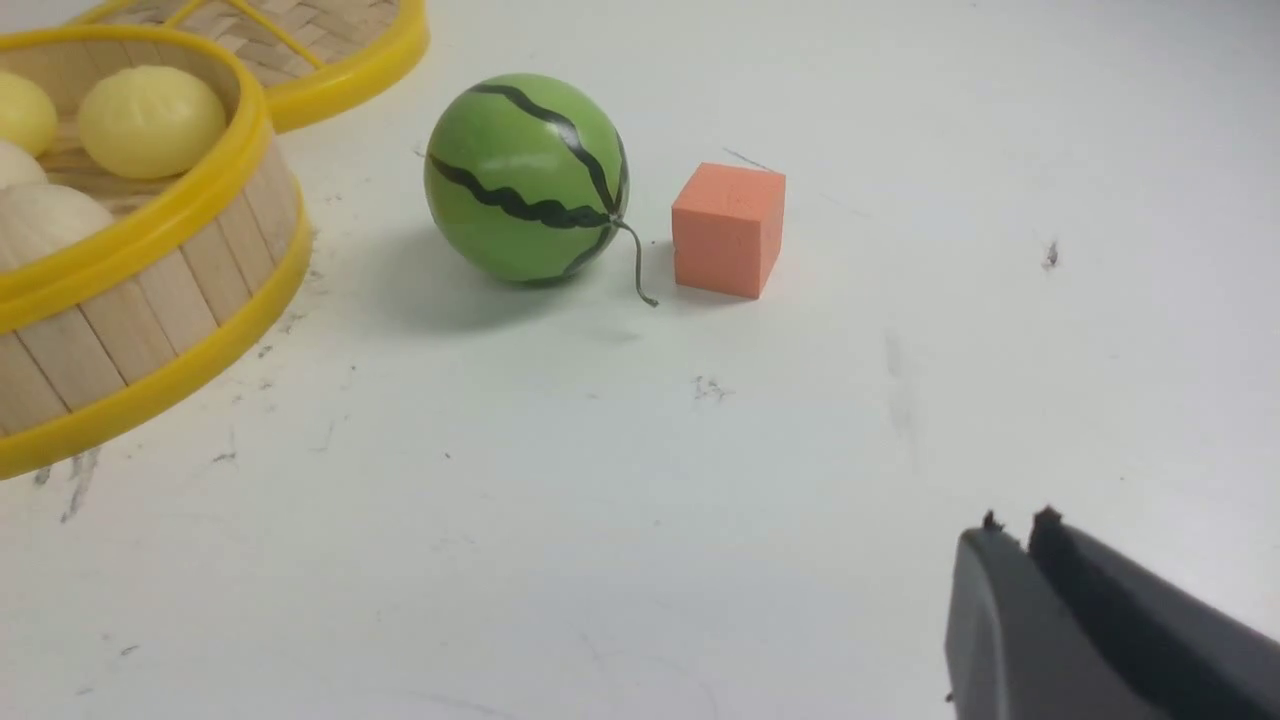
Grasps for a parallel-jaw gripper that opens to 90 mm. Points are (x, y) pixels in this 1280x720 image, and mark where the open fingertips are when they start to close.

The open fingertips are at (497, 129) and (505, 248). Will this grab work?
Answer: Yes

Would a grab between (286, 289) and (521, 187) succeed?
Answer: No

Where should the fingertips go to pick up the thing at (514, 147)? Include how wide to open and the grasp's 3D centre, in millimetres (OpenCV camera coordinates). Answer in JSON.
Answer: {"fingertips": [[408, 184], [646, 167]], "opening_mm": 88, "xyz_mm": [-48, -74, 333]}

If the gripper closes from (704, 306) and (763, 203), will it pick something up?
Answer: Yes

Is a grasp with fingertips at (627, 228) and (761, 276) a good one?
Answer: No

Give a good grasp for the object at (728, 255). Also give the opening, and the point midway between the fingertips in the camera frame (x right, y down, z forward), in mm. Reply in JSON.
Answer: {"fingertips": [[655, 264], [783, 282]], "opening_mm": 51, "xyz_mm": [22, -39, 345]}

